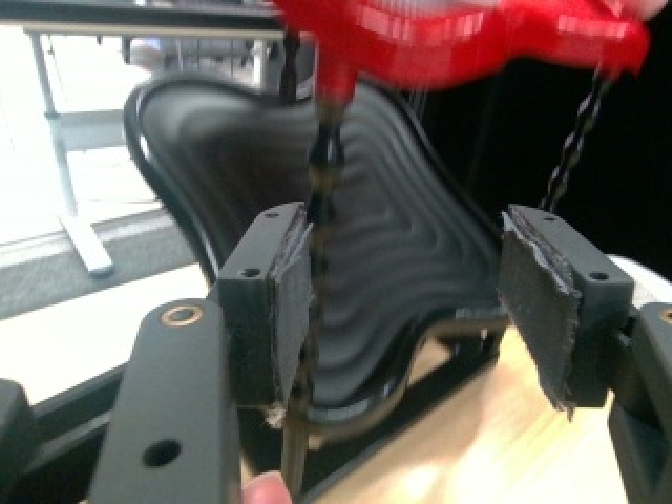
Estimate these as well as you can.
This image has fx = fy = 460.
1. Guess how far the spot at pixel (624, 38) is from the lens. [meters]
About 0.257 meters.
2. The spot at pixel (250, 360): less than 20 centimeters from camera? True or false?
True.
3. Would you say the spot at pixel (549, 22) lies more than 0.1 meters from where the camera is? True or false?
True.
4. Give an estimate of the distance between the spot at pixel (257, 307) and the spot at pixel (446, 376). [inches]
About 14.9 inches.
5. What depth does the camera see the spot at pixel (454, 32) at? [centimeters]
About 16.5 centimeters.
